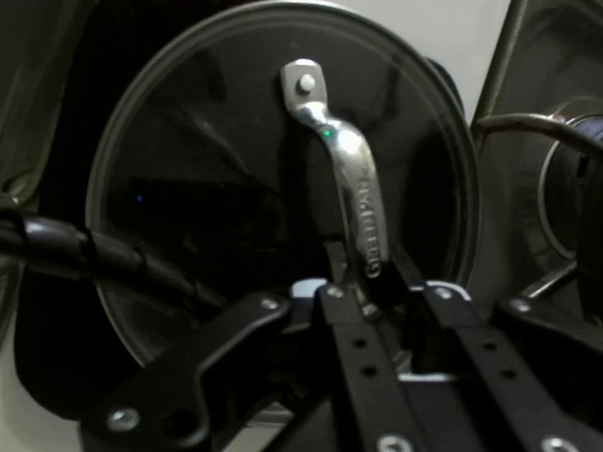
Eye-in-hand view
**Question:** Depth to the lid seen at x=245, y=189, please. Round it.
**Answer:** 0.18m from the camera.

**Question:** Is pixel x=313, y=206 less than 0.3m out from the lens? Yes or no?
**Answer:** yes

